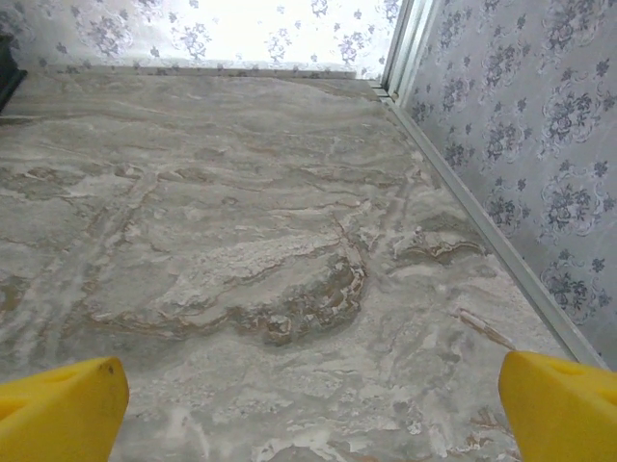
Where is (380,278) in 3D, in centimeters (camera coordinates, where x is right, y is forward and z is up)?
(5.8, 31.1, -3.9)

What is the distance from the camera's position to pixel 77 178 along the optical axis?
1.135ft

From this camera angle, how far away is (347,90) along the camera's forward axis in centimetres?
54.9

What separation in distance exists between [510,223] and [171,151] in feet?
1.276

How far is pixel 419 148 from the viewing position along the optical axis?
501mm

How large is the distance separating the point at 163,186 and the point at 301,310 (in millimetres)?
182

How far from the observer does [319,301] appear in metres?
0.288

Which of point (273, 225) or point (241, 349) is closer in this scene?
point (241, 349)

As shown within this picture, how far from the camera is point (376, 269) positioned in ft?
1.044

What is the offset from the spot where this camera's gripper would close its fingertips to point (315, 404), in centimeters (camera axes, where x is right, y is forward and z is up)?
(0.3, 14.1, -7.3)

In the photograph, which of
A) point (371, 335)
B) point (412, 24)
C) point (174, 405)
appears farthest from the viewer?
point (412, 24)

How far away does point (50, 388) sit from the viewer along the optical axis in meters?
0.075

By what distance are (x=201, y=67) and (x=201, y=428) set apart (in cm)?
49.9

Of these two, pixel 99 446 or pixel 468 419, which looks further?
pixel 468 419

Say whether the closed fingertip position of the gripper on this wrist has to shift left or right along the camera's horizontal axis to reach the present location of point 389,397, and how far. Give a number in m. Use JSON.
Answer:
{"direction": "right", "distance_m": 0.051}

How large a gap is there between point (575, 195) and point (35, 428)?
0.427 meters

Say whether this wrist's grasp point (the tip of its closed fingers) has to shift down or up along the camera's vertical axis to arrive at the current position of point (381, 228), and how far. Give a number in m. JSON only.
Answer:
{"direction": "up", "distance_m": 0.038}

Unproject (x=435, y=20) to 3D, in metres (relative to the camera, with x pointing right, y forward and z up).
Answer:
(0.182, 0.542, 0.307)

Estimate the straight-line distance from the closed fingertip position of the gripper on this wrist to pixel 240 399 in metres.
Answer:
0.159

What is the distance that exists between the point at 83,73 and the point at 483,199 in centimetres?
54.0

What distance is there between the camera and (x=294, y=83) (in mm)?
544

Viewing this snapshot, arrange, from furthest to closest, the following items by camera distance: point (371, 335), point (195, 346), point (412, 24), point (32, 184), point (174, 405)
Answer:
1. point (412, 24)
2. point (32, 184)
3. point (371, 335)
4. point (195, 346)
5. point (174, 405)

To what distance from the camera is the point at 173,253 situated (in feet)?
0.988

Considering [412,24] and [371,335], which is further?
[412,24]

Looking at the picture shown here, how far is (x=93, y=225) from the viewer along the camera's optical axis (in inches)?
12.21

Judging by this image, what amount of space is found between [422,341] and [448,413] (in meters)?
0.051

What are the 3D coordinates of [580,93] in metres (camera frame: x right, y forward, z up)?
(0.251, 0.345, 0.128)
